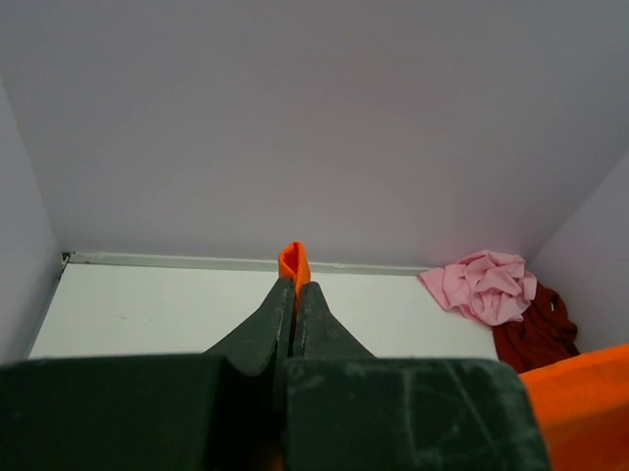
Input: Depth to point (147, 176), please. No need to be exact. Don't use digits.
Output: seventy-two centimetres
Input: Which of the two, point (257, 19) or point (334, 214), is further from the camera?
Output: point (334, 214)
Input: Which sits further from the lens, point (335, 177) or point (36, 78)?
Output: point (335, 177)
